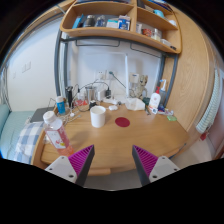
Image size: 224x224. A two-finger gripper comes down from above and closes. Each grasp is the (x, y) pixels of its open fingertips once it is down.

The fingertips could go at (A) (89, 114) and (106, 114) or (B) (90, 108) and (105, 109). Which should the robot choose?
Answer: A

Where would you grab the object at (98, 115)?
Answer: [[89, 114], [106, 114]]

